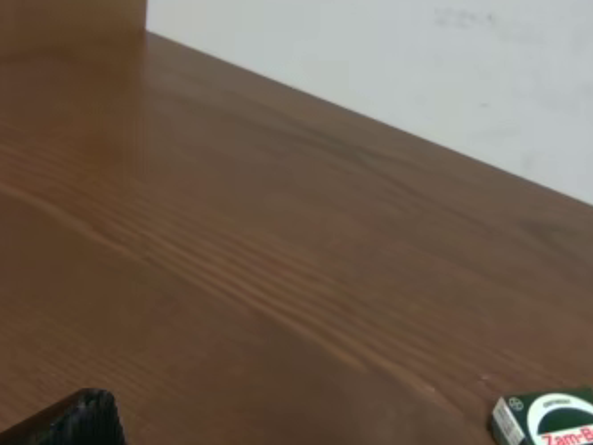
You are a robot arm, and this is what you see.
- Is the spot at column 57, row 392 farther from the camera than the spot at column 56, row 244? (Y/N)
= N
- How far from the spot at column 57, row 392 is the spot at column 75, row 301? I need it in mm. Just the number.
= 65
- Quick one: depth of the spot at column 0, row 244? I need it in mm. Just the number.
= 380
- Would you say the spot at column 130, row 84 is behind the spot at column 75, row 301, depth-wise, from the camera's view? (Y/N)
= Y
